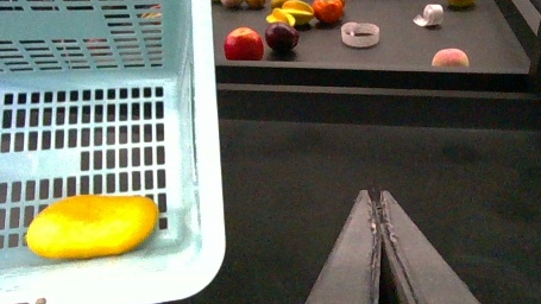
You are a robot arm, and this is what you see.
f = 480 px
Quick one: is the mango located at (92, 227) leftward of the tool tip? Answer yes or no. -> Yes
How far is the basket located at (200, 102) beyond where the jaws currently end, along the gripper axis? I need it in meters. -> 0.252 meters more.
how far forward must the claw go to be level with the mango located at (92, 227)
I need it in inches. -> Still 9.8 inches.
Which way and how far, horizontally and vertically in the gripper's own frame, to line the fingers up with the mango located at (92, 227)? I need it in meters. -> It's 0.231 meters left and 0.265 meters down in the gripper's frame.
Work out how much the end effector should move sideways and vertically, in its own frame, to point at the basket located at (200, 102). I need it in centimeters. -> Move 10.9 centimeters left and 12.7 centimeters down.
